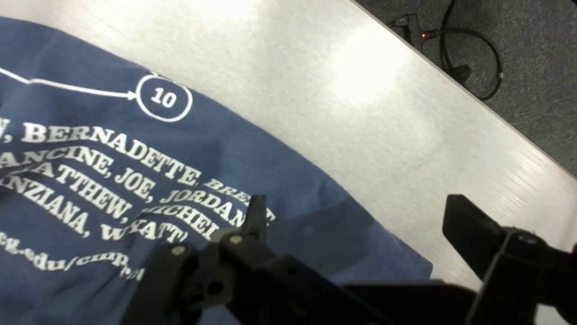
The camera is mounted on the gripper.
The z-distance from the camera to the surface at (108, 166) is 19 centimetres.
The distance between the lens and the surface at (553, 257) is 11 centimetres.
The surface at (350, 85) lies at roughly 22 centimetres from the camera.
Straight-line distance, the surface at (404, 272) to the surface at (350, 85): 13 centimetres.
